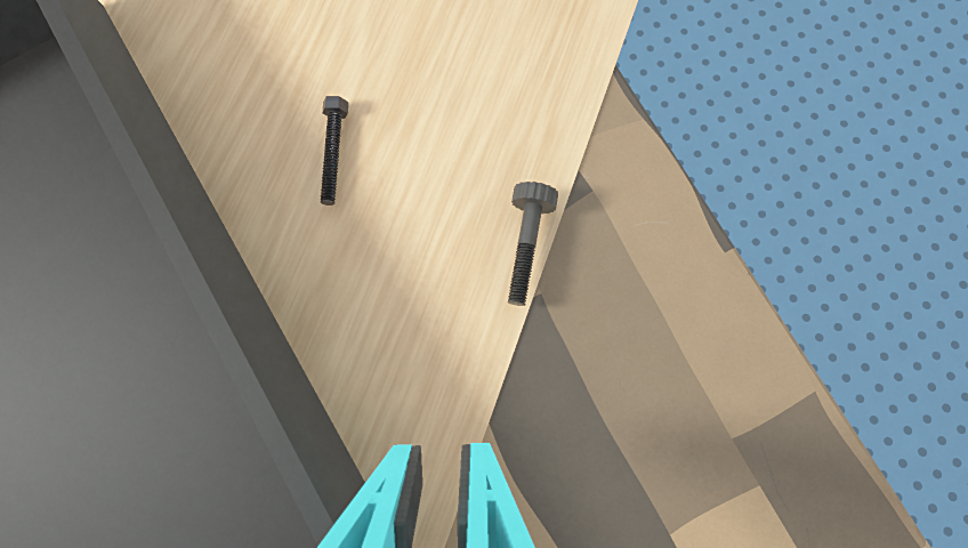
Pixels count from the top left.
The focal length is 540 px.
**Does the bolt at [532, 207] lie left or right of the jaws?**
right

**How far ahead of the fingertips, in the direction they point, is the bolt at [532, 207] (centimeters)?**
about 5.9 centimeters

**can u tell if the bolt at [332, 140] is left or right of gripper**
left

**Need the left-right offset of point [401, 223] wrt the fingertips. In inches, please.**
left: 0.7 inches

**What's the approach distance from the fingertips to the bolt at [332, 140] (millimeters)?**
about 75 millimeters

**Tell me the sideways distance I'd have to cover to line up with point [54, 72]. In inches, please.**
left: 5.7 inches

